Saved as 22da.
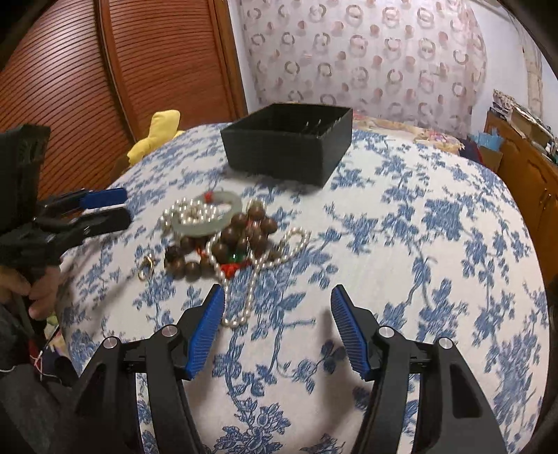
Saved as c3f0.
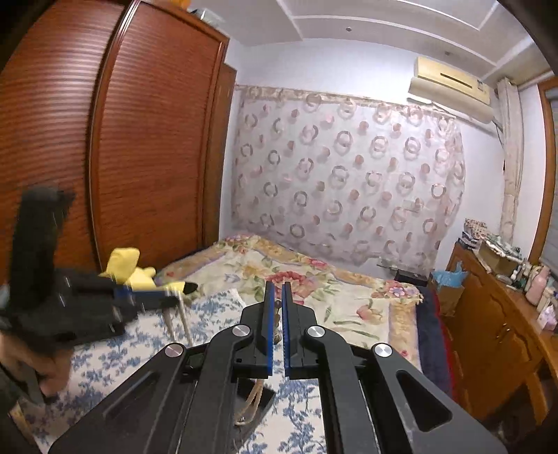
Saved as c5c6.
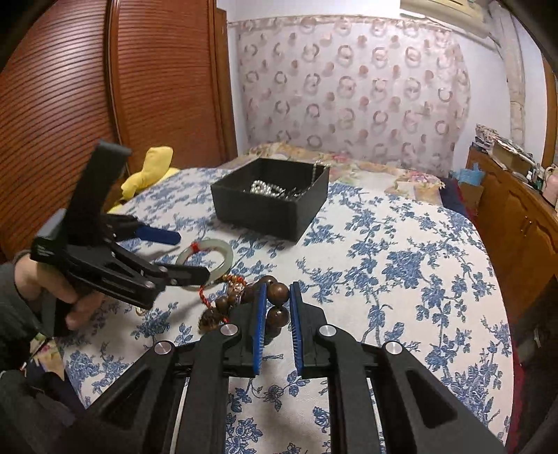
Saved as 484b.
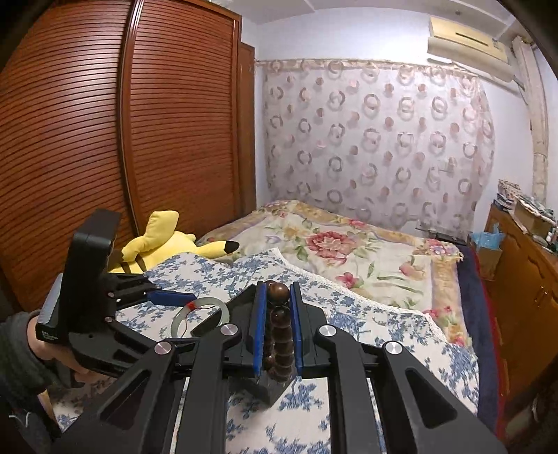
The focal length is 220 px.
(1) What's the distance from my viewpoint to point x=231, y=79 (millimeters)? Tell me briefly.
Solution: The scene depth at point x=231, y=79 is 1030 mm.
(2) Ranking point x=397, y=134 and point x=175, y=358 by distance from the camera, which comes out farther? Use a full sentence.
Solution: Of the pair point x=397, y=134 and point x=175, y=358, the one farther out is point x=397, y=134.
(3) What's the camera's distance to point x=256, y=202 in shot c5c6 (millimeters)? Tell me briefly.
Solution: Point x=256, y=202 in shot c5c6 sits 252 mm from the camera.
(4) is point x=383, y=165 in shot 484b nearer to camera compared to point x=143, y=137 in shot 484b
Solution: no
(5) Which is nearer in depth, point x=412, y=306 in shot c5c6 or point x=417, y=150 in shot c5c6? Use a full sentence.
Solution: Comparing how far point x=412, y=306 in shot c5c6 and point x=417, y=150 in shot c5c6 are from the camera, the nearer is point x=412, y=306 in shot c5c6.
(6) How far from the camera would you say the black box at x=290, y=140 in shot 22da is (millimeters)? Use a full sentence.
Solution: The range from the camera to the black box at x=290, y=140 in shot 22da is 194 mm.
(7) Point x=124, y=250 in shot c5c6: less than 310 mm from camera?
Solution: yes
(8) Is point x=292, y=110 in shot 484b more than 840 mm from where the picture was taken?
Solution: yes
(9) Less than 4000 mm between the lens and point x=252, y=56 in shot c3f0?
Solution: yes
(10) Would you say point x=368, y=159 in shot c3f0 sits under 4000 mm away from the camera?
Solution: yes
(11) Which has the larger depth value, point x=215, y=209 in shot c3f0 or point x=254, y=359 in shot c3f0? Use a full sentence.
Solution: Between point x=215, y=209 in shot c3f0 and point x=254, y=359 in shot c3f0, the greater distance from the camera belongs to point x=215, y=209 in shot c3f0.
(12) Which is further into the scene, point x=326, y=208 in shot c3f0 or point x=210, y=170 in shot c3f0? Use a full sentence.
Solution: Between point x=326, y=208 in shot c3f0 and point x=210, y=170 in shot c3f0, the more distant from the lens is point x=326, y=208 in shot c3f0.
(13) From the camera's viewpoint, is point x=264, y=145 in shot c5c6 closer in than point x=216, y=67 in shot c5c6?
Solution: no
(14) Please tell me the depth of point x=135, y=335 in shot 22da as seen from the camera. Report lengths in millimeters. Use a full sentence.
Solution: Relative to the camera, point x=135, y=335 in shot 22da sits at a depth of 129 mm.
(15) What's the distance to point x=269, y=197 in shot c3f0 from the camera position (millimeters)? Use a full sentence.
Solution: From the lens, point x=269, y=197 in shot c3f0 is about 2148 mm away.
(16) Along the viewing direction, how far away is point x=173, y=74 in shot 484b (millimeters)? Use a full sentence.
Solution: Point x=173, y=74 in shot 484b lies at roughly 706 mm from the camera.
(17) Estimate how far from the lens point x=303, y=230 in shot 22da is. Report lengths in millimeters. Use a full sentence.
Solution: By my estimate, point x=303, y=230 in shot 22da is 177 mm from the camera.
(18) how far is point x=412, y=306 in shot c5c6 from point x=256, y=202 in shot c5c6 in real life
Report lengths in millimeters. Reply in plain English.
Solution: Straight-line distance, point x=256, y=202 in shot c5c6 to point x=412, y=306 in shot c5c6: 207 mm.
